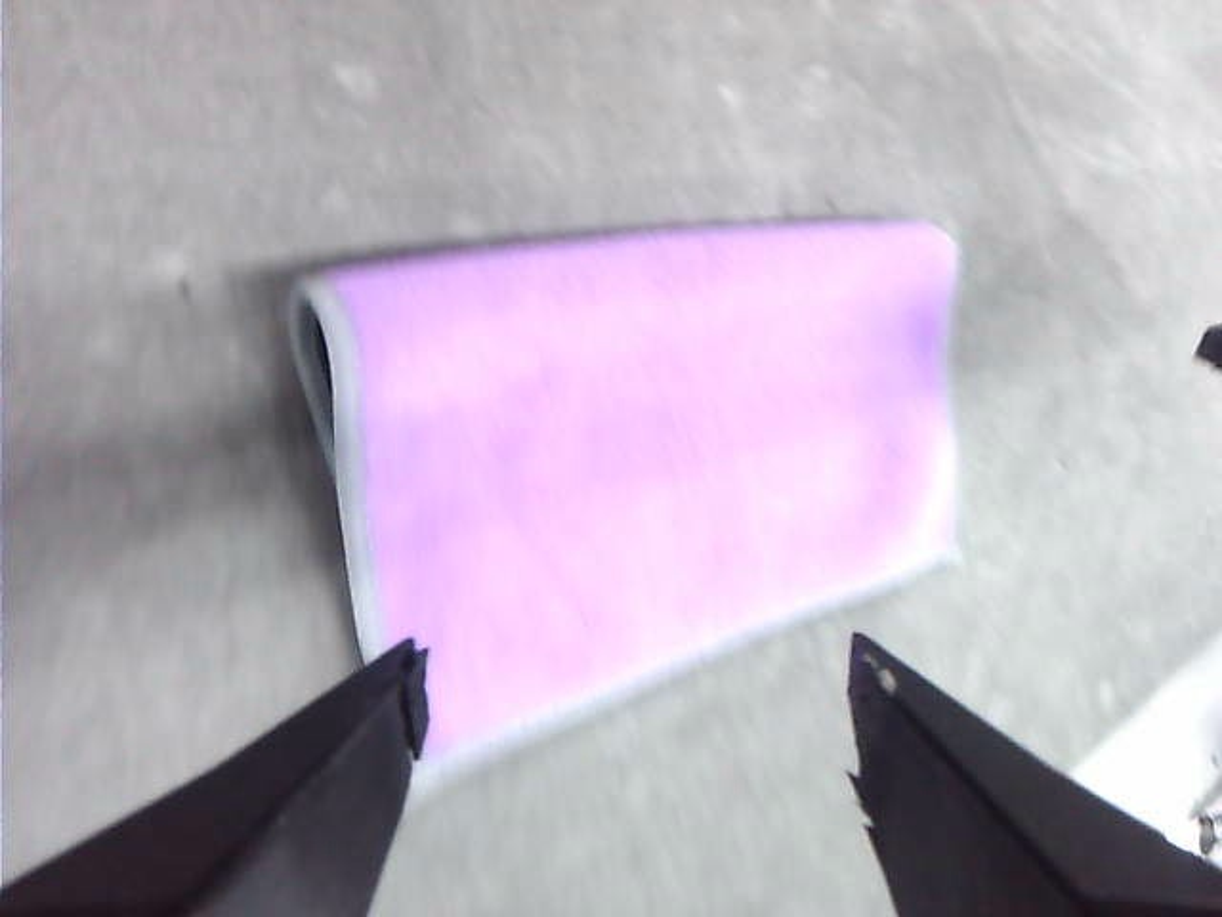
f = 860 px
> Determine the physical width of the purple cloth. Report lengths in centimeters. A rough figure will do.
approximately 13 cm
